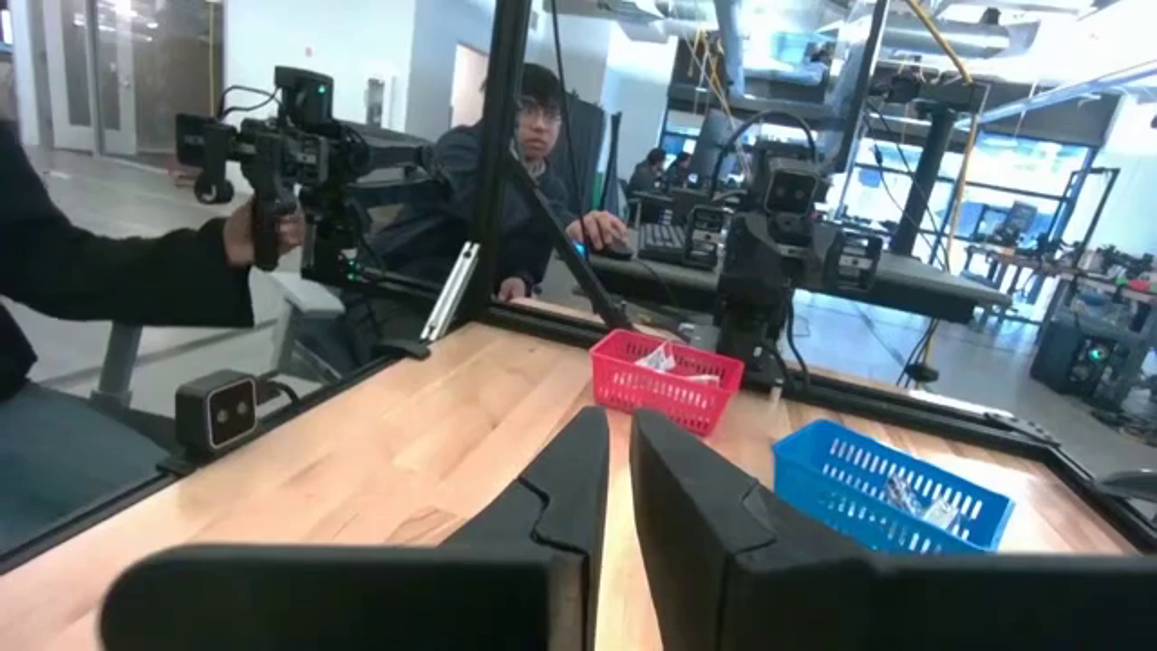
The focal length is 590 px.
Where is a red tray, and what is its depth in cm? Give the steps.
Location: (667, 384)
Opposite edges: (592, 361), (729, 401)
Size in the image = √((729 − 592)² + (401 − 361)²) = 143 px
Real size ≈ 13.9 cm
Depth = focal length × real size / size in the image = 590 × 13.9 / 143 = 57.3 cm
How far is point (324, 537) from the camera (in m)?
0.355
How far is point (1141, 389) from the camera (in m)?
3.918
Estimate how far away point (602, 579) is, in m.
0.361
